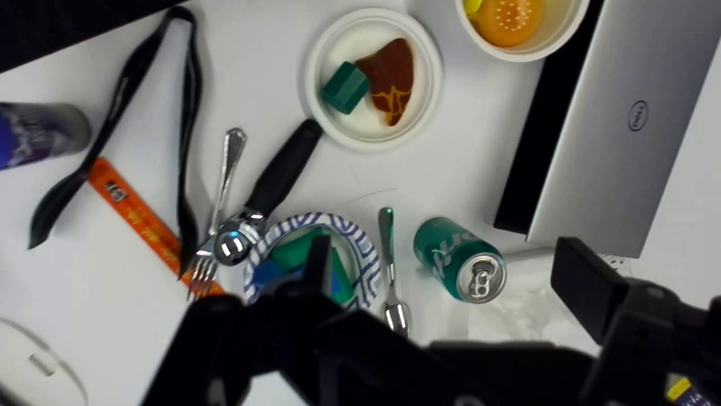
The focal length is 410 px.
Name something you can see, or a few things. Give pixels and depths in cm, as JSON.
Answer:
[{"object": "green can", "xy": [459, 260], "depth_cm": 40.2}]

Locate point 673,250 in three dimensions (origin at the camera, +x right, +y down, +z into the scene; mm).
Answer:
(457, 67, 609)

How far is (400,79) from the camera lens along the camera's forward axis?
1.463 ft

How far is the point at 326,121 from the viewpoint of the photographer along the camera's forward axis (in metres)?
0.43

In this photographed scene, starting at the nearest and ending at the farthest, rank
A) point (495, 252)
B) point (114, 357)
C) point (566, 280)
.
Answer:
point (566, 280), point (495, 252), point (114, 357)

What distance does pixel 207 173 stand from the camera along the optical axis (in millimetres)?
436

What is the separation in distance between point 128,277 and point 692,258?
76.5 centimetres

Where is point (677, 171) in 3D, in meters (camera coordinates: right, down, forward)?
(0.438, -0.047, 0.576)

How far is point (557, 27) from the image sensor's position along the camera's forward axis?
439mm

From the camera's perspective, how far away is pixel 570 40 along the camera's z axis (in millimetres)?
455

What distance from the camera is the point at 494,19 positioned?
0.43 metres

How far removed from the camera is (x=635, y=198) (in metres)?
0.53

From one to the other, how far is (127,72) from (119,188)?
11.4 centimetres

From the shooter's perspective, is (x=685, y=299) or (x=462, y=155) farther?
(x=685, y=299)

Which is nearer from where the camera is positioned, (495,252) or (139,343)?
(495,252)

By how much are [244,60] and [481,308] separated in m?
0.41

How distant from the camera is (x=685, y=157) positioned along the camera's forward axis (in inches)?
22.58

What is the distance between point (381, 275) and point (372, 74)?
0.764ft
